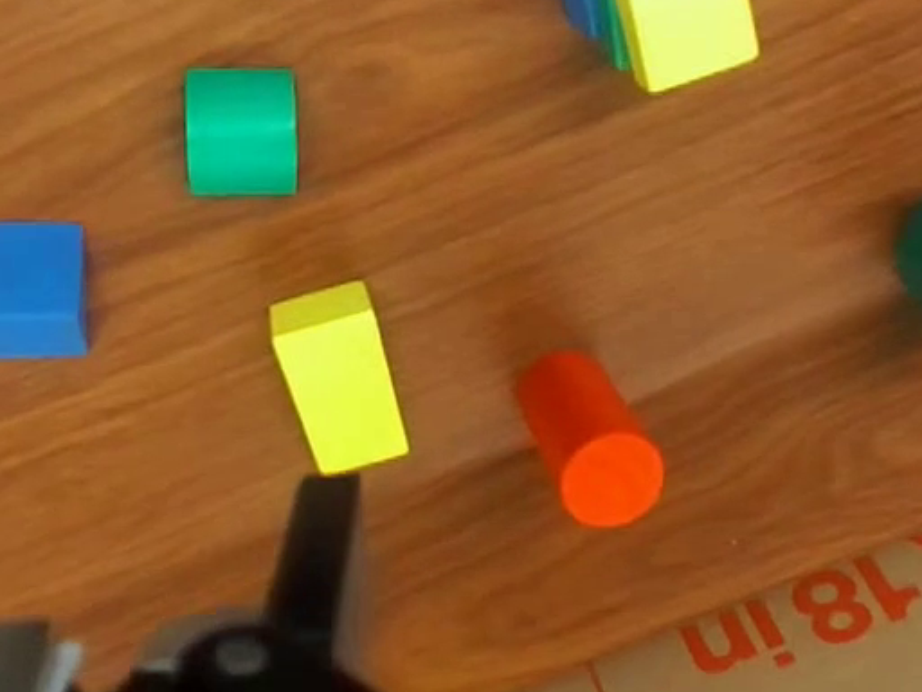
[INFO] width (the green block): 1 in
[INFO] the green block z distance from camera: 14 in
